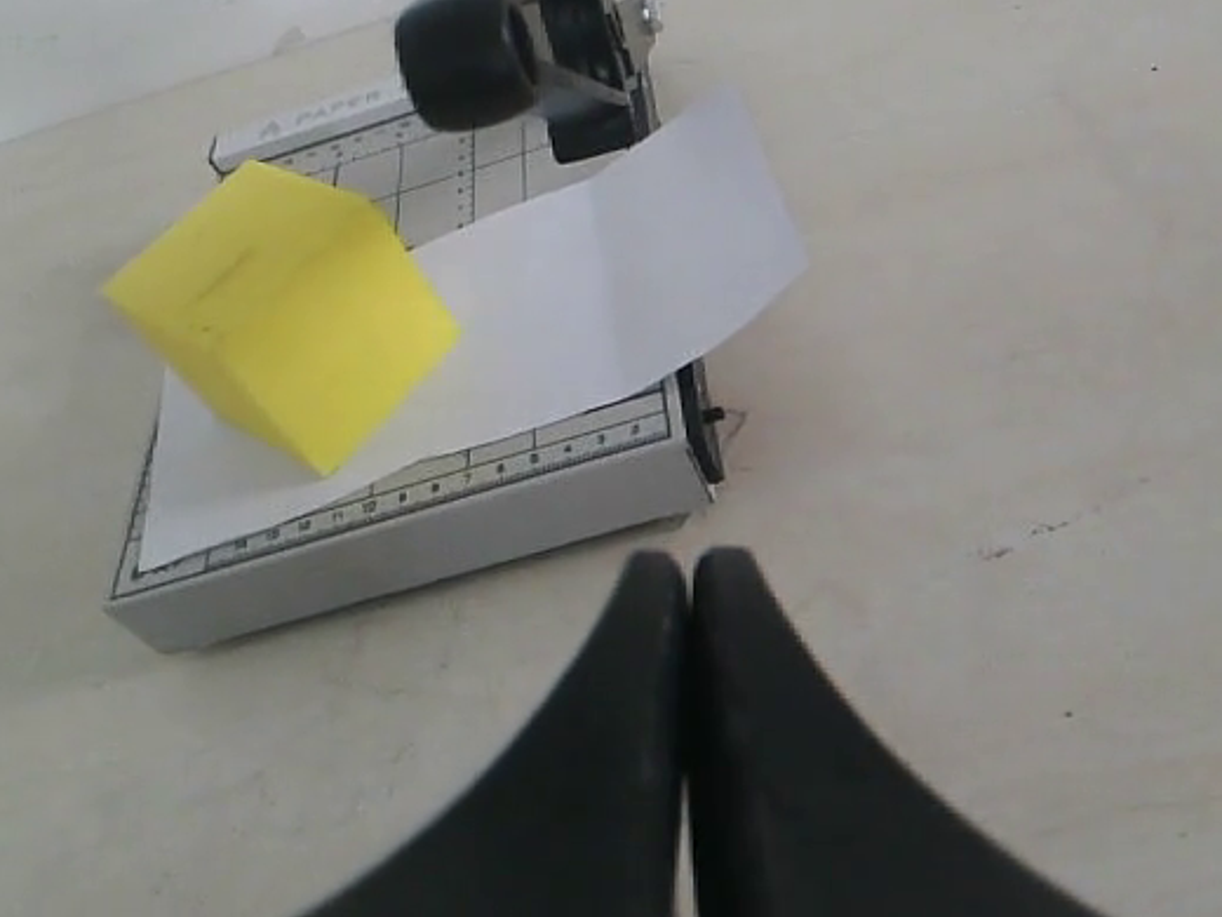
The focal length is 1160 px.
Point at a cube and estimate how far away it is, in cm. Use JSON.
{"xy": [285, 299], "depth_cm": 31.8}
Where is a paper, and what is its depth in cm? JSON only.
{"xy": [602, 283], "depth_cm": 36.7}
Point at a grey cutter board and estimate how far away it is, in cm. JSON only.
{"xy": [614, 466], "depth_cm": 32.1}
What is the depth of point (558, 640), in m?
0.33
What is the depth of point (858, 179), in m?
0.42
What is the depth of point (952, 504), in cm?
32.3
